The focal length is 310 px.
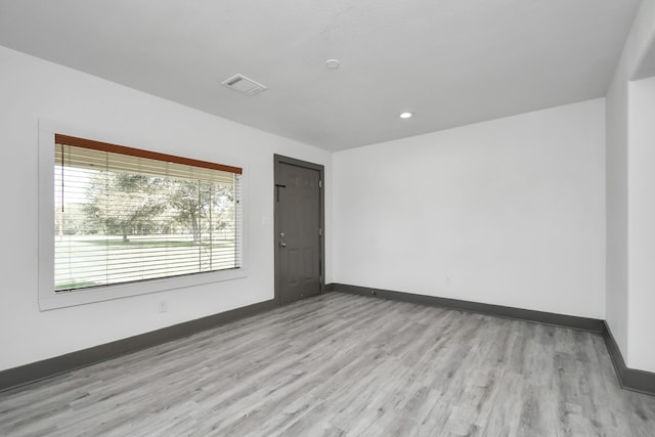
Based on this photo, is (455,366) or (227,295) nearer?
(455,366)

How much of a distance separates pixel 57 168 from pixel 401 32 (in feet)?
10.1

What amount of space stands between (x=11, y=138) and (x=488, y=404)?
4159 mm

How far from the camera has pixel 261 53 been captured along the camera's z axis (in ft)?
8.24

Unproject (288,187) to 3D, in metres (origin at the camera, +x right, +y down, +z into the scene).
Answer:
(-0.65, -0.51, 5.03)

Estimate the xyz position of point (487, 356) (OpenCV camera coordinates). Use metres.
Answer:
(1.53, 1.32, 2.93)

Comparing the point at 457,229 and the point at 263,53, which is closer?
the point at 263,53

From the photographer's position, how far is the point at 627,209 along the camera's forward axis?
2.37 meters

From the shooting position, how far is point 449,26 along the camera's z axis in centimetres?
217

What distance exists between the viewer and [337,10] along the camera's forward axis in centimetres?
201

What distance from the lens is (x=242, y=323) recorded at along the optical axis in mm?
3914

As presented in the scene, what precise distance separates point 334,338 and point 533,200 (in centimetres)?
303

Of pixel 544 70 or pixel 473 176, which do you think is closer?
pixel 544 70

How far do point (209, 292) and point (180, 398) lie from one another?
66.2 inches

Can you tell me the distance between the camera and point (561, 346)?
3143 millimetres

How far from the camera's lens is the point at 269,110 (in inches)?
147

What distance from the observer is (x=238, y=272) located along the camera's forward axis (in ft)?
13.6

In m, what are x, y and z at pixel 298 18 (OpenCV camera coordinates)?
(-0.20, -1.37, 2.09)

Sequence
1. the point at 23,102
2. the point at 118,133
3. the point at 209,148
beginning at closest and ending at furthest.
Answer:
1. the point at 23,102
2. the point at 118,133
3. the point at 209,148

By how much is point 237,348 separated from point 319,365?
93 cm

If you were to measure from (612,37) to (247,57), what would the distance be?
2.84 meters

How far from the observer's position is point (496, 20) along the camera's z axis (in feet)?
6.95

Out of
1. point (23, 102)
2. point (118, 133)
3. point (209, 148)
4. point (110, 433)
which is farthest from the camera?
point (209, 148)
